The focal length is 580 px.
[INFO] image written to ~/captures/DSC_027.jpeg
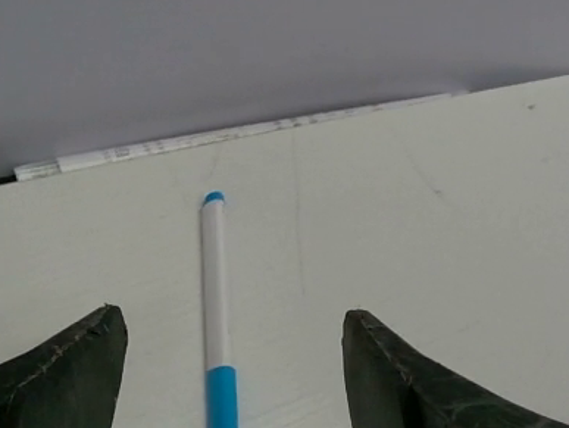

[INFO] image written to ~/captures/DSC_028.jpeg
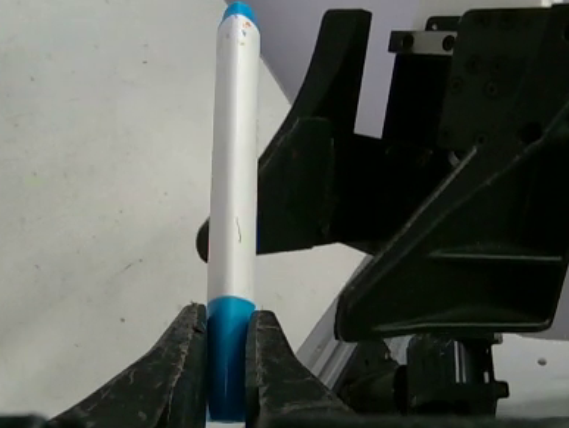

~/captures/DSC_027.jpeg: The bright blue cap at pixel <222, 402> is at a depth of 244 mm.
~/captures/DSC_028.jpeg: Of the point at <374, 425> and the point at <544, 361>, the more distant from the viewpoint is the point at <544, 361>.
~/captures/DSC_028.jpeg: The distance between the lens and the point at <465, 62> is 216 mm.
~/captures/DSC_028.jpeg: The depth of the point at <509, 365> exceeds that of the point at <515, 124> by 284 mm.
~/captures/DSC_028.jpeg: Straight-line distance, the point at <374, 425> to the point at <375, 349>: 600 mm.
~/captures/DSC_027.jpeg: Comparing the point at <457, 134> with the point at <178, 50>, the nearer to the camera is the point at <178, 50>.
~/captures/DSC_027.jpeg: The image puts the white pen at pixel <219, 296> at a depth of 277 mm.
